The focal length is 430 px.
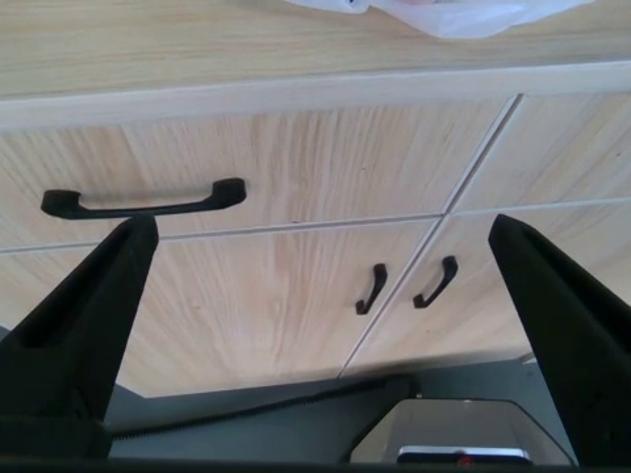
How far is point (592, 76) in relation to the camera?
0.794 feet

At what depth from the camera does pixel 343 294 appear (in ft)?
1.640

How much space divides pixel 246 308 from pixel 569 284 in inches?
16.70

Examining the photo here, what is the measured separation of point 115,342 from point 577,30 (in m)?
0.263

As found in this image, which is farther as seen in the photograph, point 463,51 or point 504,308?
point 504,308

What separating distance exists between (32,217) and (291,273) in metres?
0.223

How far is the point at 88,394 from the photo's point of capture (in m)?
0.081

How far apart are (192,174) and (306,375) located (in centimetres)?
72.2

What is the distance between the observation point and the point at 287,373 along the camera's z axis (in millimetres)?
873

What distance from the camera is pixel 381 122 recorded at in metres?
0.251

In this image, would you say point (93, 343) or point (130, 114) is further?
point (130, 114)

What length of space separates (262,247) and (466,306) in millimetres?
357

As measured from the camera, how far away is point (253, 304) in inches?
19.28

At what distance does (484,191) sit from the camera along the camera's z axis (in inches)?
13.21

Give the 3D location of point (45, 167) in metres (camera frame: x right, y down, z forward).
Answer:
(-0.157, -0.040, 0.247)

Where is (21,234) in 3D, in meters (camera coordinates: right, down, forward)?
(-0.210, -0.002, 0.304)

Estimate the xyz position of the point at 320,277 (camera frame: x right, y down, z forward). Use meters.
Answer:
(0.004, 0.042, 0.446)

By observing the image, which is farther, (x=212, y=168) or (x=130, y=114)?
(x=212, y=168)

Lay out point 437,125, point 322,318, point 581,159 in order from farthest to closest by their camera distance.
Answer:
point 322,318
point 581,159
point 437,125

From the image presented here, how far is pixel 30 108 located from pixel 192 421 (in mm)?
879

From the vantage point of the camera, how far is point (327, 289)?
47.6 cm

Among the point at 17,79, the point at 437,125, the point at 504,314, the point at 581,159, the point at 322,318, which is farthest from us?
the point at 504,314

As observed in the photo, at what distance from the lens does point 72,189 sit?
0.268 m
